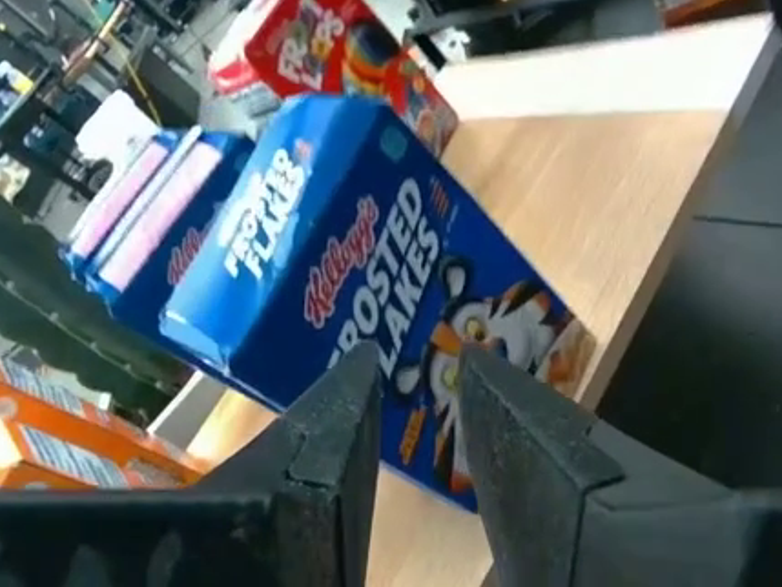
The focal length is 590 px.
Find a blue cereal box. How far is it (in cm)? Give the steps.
Position in the image: (135, 268)
Edges: (116, 319), (206, 133)
Size in the image = √((206 − 116)² + (319 − 133)²) = 207 px
Actual size ≈ 6.7 cm
Distance = focal length × actual size ÷ size in the image = 590 × 6.7 ÷ 207 = 19.1 cm
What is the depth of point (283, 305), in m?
0.12
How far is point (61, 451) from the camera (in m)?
0.18
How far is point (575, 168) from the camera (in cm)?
25.7
